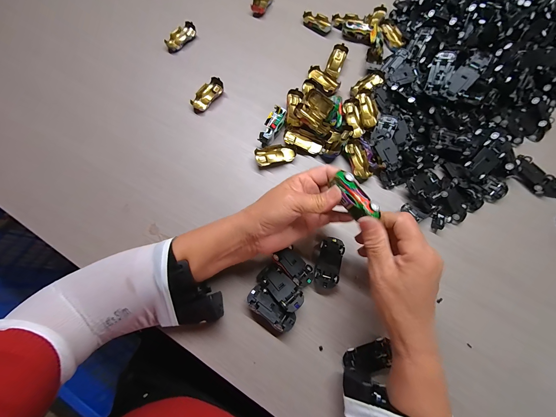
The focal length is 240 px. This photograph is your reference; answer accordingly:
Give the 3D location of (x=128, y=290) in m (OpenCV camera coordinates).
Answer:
(-0.160, 0.088, 0.255)

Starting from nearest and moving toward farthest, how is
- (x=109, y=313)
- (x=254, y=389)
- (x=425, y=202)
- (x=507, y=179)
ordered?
(x=109, y=313), (x=254, y=389), (x=425, y=202), (x=507, y=179)

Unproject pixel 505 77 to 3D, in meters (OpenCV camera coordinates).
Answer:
(0.347, -0.199, 0.363)

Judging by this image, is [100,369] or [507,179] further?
[100,369]

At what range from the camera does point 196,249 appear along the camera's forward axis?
260 mm

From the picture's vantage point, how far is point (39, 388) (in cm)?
20.0

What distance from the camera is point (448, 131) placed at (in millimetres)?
357

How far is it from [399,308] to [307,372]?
0.152 m

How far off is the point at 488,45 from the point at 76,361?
0.693 meters

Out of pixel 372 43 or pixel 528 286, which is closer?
pixel 528 286

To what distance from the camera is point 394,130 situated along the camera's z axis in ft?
1.217

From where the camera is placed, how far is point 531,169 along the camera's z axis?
1.160 feet

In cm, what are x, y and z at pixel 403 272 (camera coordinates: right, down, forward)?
(11.5, 5.9, 21.9)

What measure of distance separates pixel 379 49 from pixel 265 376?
0.546 metres

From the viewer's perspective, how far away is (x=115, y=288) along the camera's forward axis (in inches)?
10.07

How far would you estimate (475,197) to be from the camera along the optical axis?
35.1cm

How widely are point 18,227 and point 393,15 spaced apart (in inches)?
47.30

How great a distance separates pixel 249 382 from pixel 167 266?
0.175 metres

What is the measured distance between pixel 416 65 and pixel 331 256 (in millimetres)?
357

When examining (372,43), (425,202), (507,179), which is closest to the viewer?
(425,202)

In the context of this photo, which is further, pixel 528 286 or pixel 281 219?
pixel 528 286

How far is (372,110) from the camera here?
0.406m

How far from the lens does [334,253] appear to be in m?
0.317
